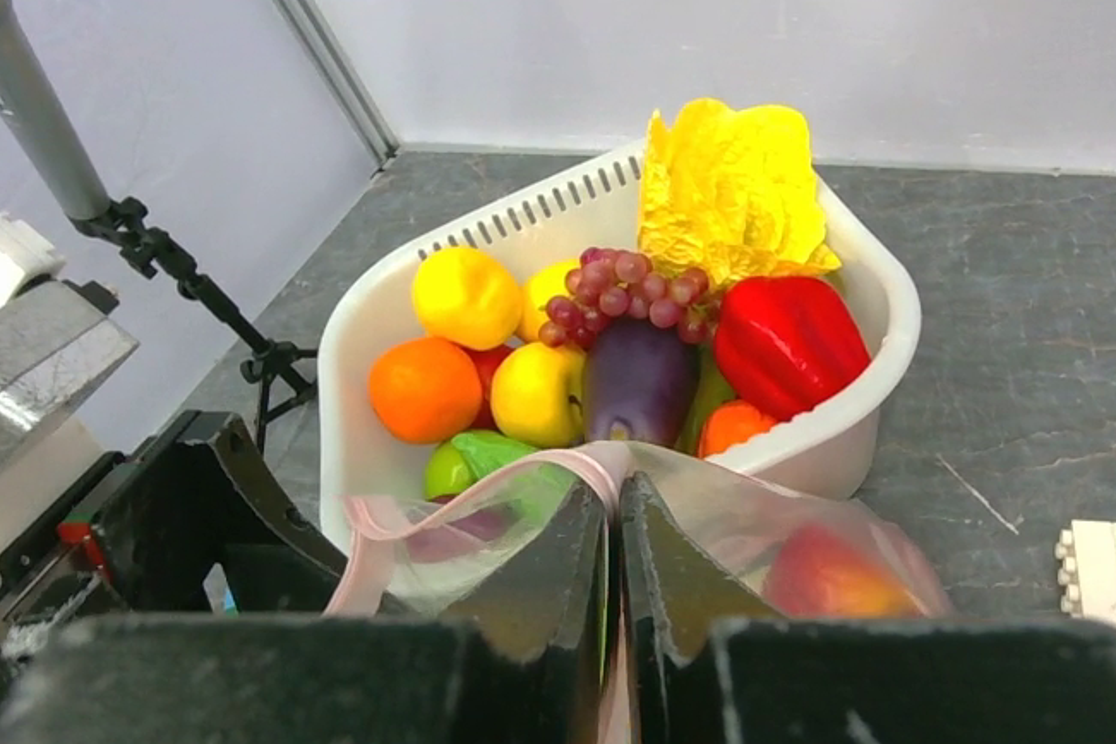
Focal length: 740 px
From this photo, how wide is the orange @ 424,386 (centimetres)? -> 7.0
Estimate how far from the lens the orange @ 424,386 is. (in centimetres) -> 48.3
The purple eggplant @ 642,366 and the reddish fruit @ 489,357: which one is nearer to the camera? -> purple eggplant
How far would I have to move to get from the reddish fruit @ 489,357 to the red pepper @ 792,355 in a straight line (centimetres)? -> 22.7
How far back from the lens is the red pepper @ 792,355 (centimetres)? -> 38.4
